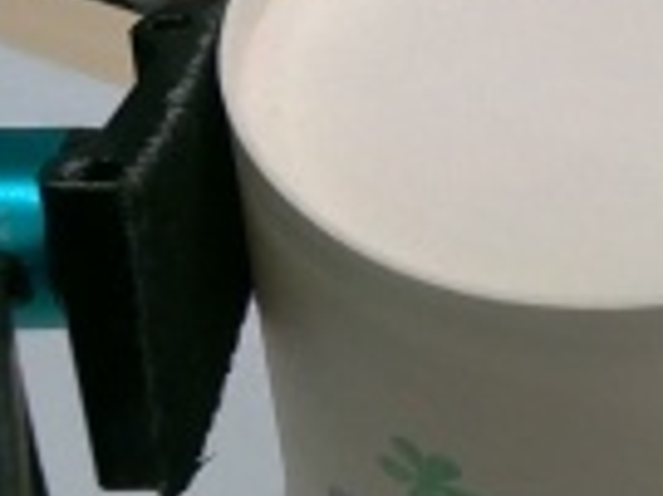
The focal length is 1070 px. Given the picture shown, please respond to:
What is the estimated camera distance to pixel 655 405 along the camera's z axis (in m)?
0.077

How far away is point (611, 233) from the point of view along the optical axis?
79 millimetres

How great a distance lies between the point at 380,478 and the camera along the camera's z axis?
3.66 inches

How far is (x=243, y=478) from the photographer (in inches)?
14.67

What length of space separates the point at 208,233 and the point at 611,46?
38 millimetres

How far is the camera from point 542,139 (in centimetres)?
8.5

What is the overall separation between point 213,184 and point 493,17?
0.095 ft

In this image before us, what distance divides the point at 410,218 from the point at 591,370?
0.059 feet

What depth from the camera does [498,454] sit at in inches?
3.27

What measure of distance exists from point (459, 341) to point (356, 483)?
0.083 ft

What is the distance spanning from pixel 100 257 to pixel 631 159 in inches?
1.62

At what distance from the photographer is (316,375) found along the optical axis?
0.092 meters

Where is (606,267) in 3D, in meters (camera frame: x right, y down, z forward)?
(0.020, 0.001, 0.077)

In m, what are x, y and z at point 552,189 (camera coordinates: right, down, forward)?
(0.017, -0.005, 0.082)

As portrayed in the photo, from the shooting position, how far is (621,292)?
76 millimetres

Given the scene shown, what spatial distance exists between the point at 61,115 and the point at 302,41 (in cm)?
44.2

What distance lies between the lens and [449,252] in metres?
0.080

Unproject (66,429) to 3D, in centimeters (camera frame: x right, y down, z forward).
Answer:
(-8.9, 6.1, 39.4)
